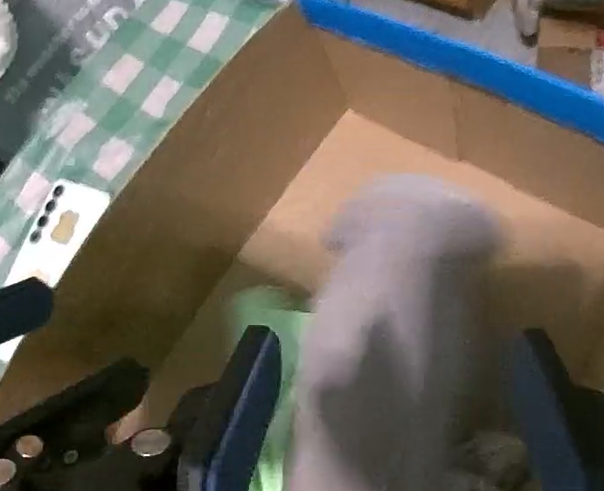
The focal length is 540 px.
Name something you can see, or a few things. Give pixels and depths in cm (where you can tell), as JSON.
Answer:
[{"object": "sock", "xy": [388, 391]}, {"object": "box", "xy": [492, 79], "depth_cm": 22.2}]

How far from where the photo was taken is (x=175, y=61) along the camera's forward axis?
446 mm

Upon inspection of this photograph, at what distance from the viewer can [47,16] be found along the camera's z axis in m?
0.457

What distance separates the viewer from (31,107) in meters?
0.496

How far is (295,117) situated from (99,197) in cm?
18.7

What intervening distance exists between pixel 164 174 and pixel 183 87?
188 mm

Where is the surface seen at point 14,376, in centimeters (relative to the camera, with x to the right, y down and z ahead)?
(-15.1, 6.8, 24.6)

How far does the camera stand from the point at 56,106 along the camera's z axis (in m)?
0.468

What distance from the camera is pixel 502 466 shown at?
0.211m

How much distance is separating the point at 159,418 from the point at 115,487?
0.266 meters

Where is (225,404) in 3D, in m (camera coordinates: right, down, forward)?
(-0.014, 0.028, 0.093)

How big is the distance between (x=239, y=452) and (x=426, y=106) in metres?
0.239

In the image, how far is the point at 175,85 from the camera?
43.6cm

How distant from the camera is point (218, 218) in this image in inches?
12.54

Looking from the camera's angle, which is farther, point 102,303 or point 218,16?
point 218,16

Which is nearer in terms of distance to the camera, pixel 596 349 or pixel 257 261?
pixel 596 349

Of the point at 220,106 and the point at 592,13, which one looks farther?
the point at 592,13

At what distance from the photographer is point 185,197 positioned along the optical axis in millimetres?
290
